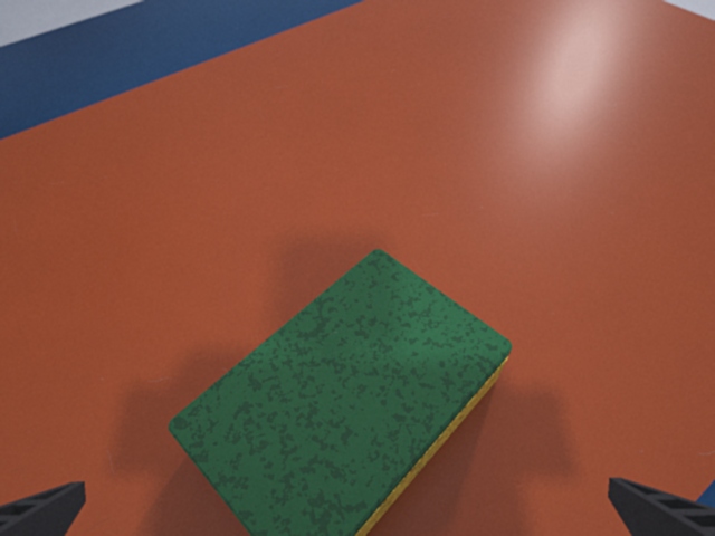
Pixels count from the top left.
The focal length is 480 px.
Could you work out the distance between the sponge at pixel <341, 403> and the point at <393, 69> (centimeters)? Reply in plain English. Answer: ~26.6 centimetres
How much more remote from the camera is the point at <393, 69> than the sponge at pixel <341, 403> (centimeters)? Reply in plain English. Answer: Looks like 18.0 centimetres.
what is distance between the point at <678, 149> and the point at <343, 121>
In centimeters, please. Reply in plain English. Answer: 20.6 centimetres
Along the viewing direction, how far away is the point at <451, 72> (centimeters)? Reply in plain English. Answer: Somewhere near 34.5 centimetres.
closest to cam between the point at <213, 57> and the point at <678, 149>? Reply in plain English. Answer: Looks like the point at <678, 149>.
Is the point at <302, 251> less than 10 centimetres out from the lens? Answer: No.
